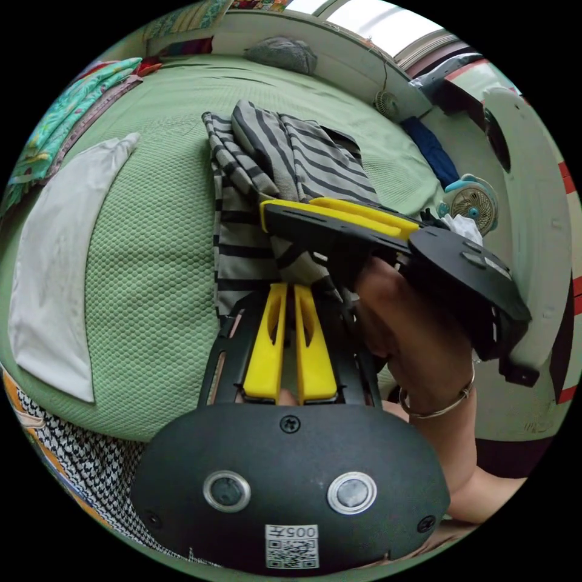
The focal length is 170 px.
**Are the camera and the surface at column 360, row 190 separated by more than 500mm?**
No

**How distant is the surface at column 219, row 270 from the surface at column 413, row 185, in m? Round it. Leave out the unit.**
0.68

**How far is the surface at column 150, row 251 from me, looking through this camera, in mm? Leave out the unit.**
142

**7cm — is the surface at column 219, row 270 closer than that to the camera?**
No

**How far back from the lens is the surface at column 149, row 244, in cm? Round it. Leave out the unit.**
14

